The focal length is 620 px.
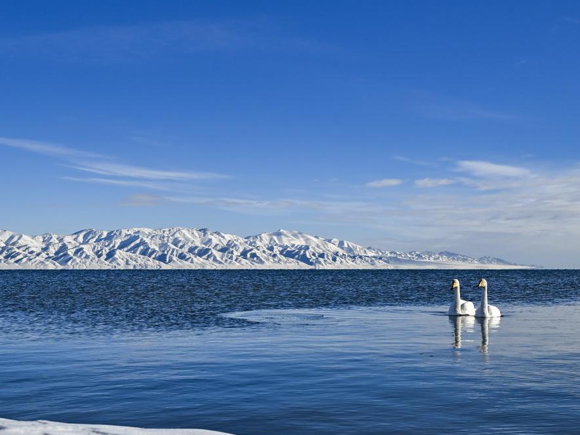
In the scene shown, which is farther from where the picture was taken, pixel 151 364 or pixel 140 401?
pixel 151 364

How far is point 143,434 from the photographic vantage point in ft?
29.7

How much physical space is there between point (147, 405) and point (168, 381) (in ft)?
8.69

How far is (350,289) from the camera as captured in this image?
256ft

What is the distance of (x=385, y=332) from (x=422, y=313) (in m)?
11.4

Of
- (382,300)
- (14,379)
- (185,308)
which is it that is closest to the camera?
(14,379)

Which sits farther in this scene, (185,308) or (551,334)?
(185,308)

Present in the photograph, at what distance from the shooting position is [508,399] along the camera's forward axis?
42.2 ft

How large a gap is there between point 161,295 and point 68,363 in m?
44.9

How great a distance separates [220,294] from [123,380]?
49.5 meters

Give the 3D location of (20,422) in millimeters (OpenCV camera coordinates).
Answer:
(-4251, 3226, 9664)

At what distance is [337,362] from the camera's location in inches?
719

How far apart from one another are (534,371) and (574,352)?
170 inches

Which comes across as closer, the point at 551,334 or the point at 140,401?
the point at 140,401

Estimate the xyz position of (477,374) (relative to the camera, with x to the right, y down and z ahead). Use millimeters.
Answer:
(4840, 4043, 15840)

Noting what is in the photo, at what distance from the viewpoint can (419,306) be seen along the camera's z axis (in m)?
44.8

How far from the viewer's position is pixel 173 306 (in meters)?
44.8

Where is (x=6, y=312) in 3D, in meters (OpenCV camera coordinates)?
(-18.15, 6.10, 39.31)

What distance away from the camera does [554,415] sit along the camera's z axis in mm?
11547

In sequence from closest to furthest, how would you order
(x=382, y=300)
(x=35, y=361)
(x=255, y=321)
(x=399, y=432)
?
(x=399, y=432), (x=35, y=361), (x=255, y=321), (x=382, y=300)

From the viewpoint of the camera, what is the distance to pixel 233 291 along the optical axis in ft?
235

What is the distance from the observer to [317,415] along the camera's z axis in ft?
38.5

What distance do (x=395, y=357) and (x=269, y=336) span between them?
7.53m
